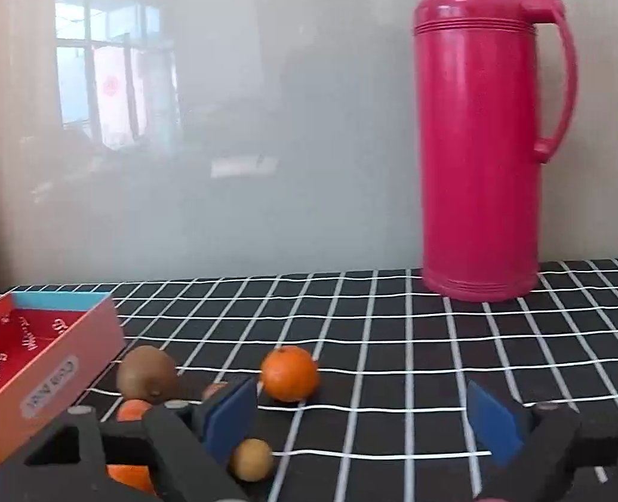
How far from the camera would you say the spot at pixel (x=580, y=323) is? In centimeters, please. Approx. 35.2 centimeters
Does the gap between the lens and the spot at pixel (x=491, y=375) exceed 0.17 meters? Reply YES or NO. YES
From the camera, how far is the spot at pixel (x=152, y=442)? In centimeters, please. Approx. 7.6 centimeters
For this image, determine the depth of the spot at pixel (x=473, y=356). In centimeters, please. Approx. 33.4 centimeters
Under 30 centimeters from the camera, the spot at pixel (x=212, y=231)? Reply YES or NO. NO
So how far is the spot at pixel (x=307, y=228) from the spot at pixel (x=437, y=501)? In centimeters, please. Approx. 39.9 centimeters
